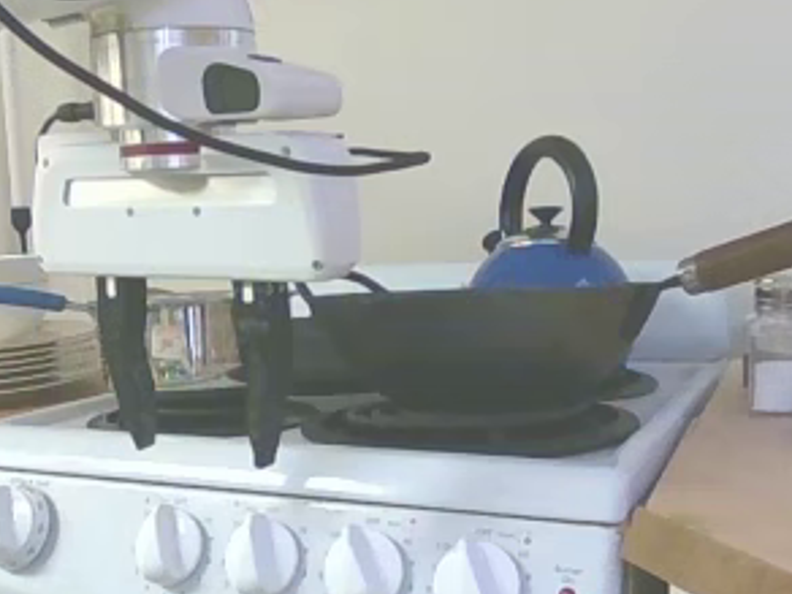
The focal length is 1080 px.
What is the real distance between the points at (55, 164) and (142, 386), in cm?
13.4
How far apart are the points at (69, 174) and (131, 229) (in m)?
0.055
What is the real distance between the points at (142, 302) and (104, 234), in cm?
4.7
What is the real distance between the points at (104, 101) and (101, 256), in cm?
9.0
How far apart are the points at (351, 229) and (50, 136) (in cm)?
19.9
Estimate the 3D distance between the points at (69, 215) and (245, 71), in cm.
15.0
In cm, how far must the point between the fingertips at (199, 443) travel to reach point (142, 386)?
4.9
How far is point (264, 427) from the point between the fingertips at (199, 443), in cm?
5.0
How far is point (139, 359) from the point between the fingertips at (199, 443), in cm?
6.0
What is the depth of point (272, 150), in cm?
51.4
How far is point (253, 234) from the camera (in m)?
0.535
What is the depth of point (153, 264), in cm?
57.4
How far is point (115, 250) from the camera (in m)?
0.586
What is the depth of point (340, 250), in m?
0.523
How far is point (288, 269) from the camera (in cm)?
52.8
